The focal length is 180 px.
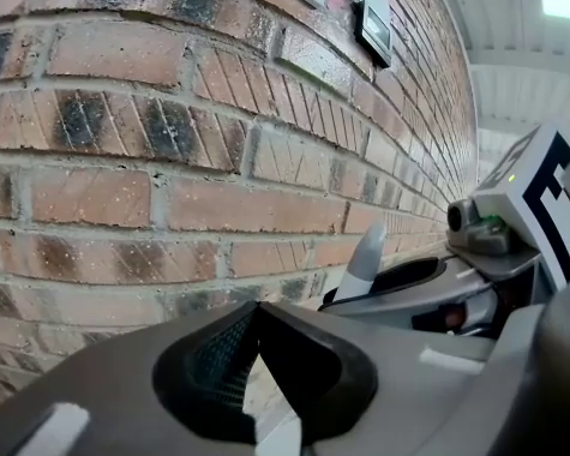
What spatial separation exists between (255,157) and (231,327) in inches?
5.73

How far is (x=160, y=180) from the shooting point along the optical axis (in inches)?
4.91

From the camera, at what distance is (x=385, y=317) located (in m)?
0.089

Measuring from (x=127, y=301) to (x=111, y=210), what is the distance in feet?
0.319

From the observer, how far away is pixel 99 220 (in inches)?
4.05

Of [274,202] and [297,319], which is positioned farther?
[274,202]

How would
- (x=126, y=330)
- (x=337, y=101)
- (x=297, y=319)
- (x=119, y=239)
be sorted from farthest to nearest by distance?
(x=337, y=101) > (x=126, y=330) > (x=119, y=239) > (x=297, y=319)

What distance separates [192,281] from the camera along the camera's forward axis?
0.568 ft

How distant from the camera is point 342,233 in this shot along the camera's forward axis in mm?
293

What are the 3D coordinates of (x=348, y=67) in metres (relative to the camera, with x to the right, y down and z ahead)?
(0.092, -0.212, 0.190)

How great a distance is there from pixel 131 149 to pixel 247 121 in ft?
0.338

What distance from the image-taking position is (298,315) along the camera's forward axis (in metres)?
0.089

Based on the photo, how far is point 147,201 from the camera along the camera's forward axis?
0.123 metres

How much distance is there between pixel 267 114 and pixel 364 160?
17.8cm

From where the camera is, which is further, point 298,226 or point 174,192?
point 298,226

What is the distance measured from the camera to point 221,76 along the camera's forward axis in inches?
4.71

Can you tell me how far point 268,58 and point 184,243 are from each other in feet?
0.653

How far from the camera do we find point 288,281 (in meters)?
0.259

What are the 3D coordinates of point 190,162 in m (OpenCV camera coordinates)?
(-0.078, -0.055, 0.133)

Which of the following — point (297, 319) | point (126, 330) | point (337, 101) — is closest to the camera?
point (297, 319)

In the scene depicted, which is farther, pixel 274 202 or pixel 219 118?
pixel 274 202

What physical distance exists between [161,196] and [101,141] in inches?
2.61

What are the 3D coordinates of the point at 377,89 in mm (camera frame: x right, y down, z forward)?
(156, -219, 235)
